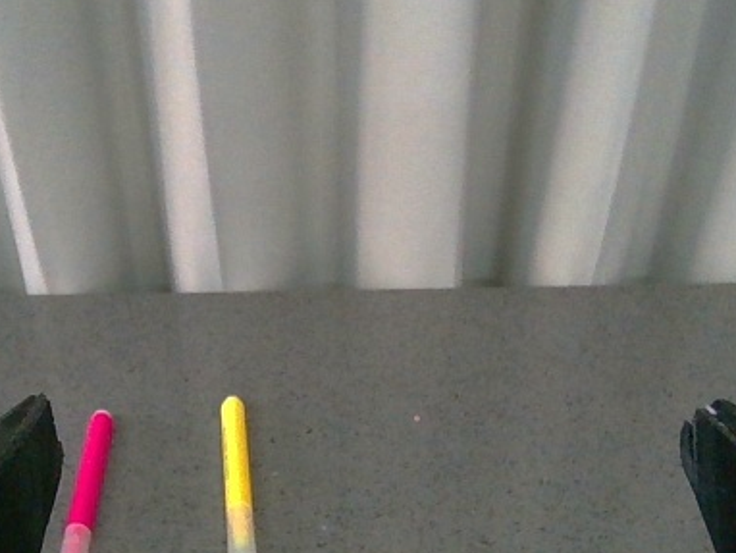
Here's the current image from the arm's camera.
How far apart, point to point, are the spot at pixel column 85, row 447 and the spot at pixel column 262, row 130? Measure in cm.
That's roughly 27.5 centimeters.

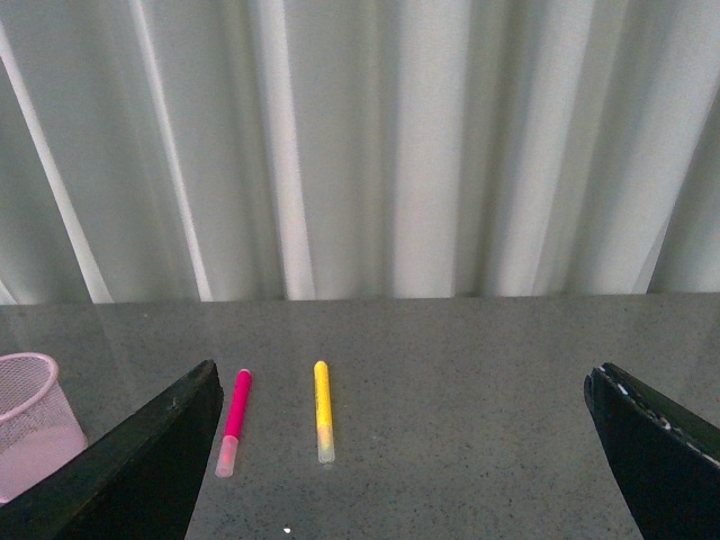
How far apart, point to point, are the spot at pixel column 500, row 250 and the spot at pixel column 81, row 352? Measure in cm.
That's roughly 57.8 centimeters.

